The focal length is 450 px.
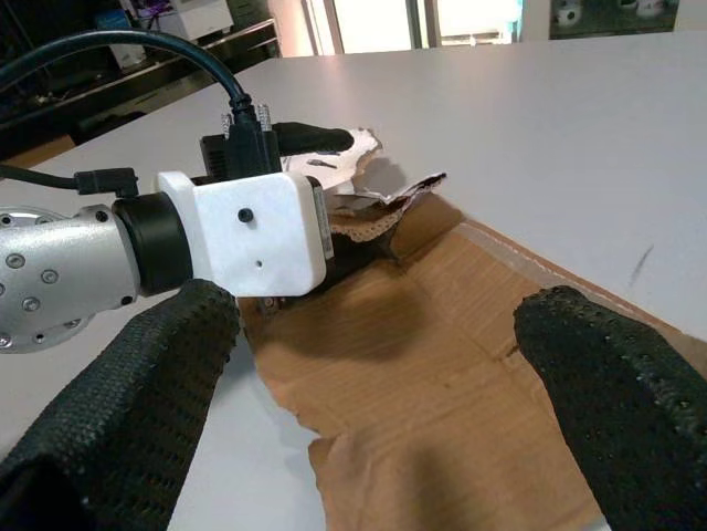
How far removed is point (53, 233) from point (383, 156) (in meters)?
0.28

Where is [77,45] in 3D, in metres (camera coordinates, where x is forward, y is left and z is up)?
(0.169, 0.104, 0.082)

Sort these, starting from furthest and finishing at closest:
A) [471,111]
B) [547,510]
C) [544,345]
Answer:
[471,111]
[547,510]
[544,345]

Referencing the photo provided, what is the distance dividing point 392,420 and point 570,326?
0.11 m

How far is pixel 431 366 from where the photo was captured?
193 millimetres

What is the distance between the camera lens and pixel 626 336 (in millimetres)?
71

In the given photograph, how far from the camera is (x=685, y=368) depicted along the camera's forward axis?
6.3 cm

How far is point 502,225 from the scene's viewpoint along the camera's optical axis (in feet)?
0.89

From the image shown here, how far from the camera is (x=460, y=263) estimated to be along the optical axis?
9.42 inches

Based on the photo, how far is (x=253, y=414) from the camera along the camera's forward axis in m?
0.20

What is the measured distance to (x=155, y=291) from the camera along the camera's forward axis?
0.20m

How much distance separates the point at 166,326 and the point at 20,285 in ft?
0.43

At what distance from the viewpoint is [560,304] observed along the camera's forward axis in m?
0.09

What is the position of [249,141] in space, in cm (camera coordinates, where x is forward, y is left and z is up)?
(17.3, 3.9, 4.7)

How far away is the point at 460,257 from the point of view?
24.3 centimetres

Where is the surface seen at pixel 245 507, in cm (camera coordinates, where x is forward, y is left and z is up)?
(16.5, 3.9, -9.2)

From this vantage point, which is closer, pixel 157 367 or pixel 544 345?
pixel 157 367

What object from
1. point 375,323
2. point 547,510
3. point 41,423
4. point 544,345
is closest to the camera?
point 41,423

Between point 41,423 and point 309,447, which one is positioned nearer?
point 41,423

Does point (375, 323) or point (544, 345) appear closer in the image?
point (544, 345)

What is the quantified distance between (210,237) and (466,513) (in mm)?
137

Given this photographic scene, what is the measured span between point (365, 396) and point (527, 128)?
289 millimetres
